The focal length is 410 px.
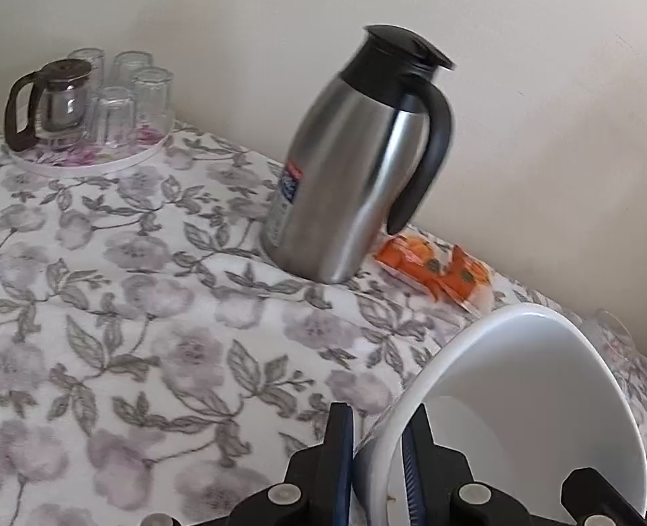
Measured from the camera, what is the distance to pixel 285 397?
0.343 metres

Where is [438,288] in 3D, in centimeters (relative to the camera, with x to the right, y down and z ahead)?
(13.9, 3.0, 48.8)

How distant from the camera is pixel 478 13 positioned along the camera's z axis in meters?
0.443

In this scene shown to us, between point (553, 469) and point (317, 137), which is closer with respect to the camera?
point (553, 469)

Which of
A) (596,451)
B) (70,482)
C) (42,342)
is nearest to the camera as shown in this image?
(596,451)

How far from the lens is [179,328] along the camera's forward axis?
352 mm

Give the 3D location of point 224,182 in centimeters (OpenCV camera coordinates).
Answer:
(-13.4, -10.8, 53.7)

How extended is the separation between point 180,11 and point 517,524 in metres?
0.699

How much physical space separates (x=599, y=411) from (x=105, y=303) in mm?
373

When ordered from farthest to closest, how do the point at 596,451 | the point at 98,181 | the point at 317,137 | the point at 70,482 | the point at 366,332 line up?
1. the point at 98,181
2. the point at 366,332
3. the point at 317,137
4. the point at 70,482
5. the point at 596,451

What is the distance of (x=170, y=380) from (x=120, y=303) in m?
0.087

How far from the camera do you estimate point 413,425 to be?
96mm

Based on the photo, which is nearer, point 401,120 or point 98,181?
point 401,120

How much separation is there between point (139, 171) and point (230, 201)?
13.5cm

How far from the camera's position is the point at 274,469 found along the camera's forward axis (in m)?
0.290

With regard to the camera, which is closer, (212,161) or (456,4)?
(456,4)

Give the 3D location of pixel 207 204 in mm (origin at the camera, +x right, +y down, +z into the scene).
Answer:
(-144, -73, 494)

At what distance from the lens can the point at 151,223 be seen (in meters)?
0.439

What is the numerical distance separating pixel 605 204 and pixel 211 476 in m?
0.636

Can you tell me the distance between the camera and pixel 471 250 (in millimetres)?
644

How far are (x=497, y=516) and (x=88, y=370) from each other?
330 millimetres

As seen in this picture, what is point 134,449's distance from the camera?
0.868 ft

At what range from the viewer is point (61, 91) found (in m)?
0.434
